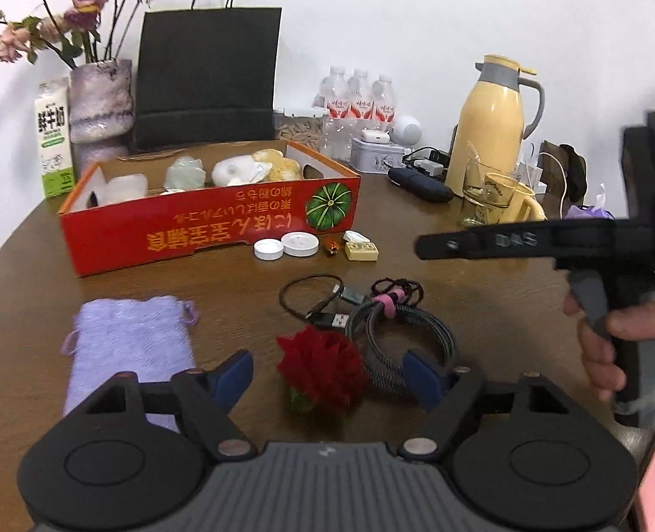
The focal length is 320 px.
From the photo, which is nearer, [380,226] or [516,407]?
[516,407]

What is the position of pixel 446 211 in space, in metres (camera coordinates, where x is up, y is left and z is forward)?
(0.093, -0.199, 0.501)

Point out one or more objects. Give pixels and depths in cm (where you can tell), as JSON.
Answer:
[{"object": "coiled cable", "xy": [410, 332]}, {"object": "desk", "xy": [479, 298], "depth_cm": 29.6}, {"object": "red flower", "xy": [320, 370], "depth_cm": 16.4}, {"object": "red box", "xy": [203, 221], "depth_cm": 28.7}]

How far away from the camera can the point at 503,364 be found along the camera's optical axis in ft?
0.72

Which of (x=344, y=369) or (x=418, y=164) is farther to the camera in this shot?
(x=418, y=164)

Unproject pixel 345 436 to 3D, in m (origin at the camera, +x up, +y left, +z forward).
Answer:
(-0.097, -0.010, 0.163)

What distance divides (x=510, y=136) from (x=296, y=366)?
57.4 cm

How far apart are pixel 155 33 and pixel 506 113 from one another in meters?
0.64

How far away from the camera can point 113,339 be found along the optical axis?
18.4cm

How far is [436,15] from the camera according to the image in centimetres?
59.1

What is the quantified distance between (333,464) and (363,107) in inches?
28.00

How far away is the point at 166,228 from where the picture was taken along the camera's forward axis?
10.66 inches

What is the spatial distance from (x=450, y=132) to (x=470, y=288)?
671 mm

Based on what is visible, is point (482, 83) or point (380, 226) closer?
point (380, 226)

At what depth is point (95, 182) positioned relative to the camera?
0.33 meters

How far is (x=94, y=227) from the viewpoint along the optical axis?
0.23 m

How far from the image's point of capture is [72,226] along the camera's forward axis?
0.711 feet

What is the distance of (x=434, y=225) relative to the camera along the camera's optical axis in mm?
440
